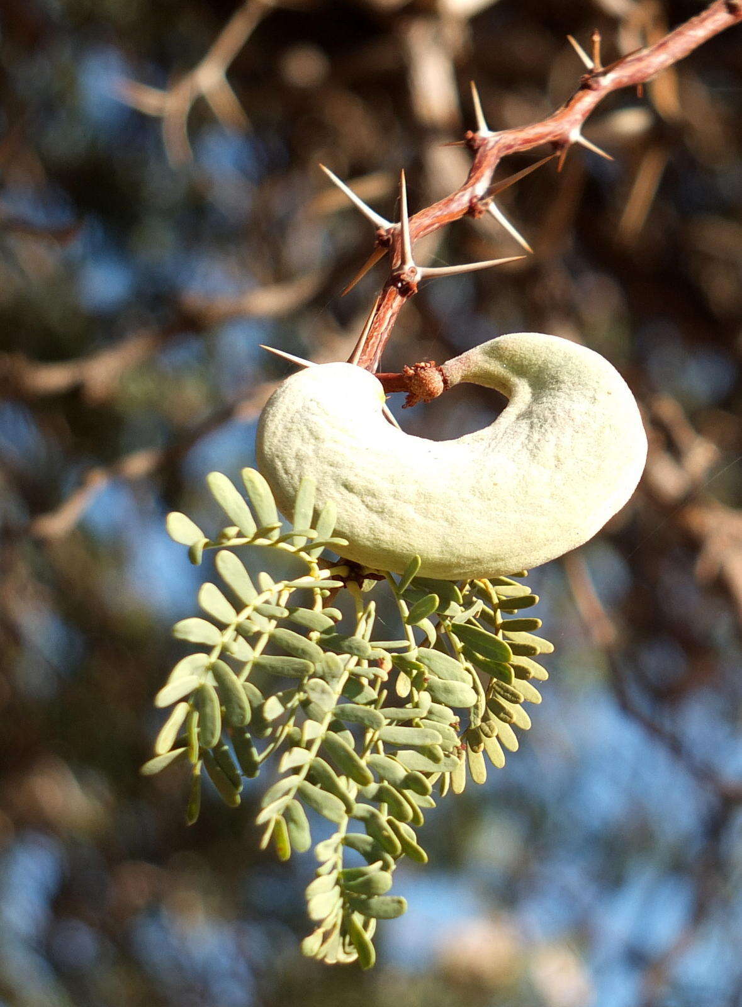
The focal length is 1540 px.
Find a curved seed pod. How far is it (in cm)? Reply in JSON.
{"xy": [465, 474], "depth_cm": 26.9}
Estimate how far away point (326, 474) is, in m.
0.27
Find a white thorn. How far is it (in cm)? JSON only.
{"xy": [314, 365], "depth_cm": 28.5}
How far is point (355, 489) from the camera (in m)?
0.27
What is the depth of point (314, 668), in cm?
26.1
